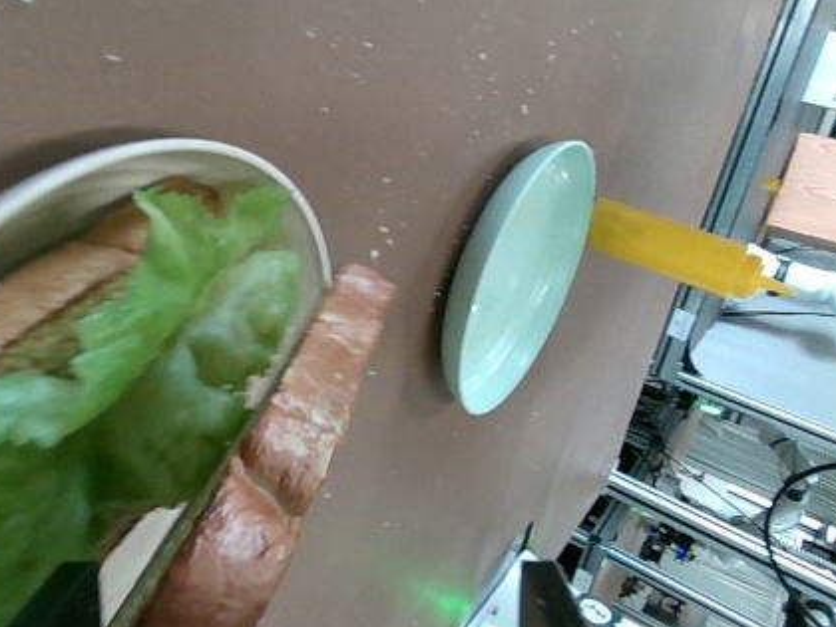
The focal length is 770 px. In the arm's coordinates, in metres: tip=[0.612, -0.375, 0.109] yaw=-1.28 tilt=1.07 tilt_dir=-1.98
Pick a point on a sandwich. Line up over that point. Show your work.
Sandwich: pixel (78, 401)
Where the gripper would land: (177, 492)
Offset right in the image ≈ -0.011 m
Offset up in the image ≈ 0.034 m
Image right, in the arm's axes = (cos(yaw), sin(yaw)) = (cos(-1.28), sin(-1.28)) = (0.287, -0.958)
Image up, in the arm's axes = (-sin(yaw), cos(yaw)) = (0.958, 0.287)
Move = offset right × image right + offset up × image up = -0.011 × (0.287, -0.958) + 0.034 × (0.958, 0.287) = (0.029, 0.020) m
Target = tip + move = (0.612, -0.375) + (0.029, 0.020) = (0.641, -0.355) m
Distance to move = √(0.029² + 0.020²) = 0.035 m
Lined up before the move (within 0.02 m)? 0.035 ≥ 0.02, so no
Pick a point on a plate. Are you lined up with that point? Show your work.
Plate: pixel (524, 247)
Where the gripper would land: (177, 492)
Offset right in the image ≈ 0.375 m
Offset up in the image ≈ -0.185 m, after correcting for the viewing angle (in raw pixels, the point is above the landing spot)
Image right, in the arm's axes = (cos(yaw), sin(yaw)) = (cos(-1.28), sin(-1.28)) = (0.287, -0.958)
Image up, in the arm's axes = (-sin(yaw), cos(yaw)) = (0.958, 0.287)
Move = offset right × image right + offset up × image up = 0.375 × (0.287, -0.958) + (-0.185) × (0.958, 0.287) = (-0.070, -0.412) m
Target = tip + move = (0.612, -0.375) + (-0.070, -0.412) = (0.542, -0.787) m
Distance to move = √((-0.070)² + (-0.412)²) = 0.418 m
Lined up (within 0.02 m)? 0.418 ≥ 0.02, so no
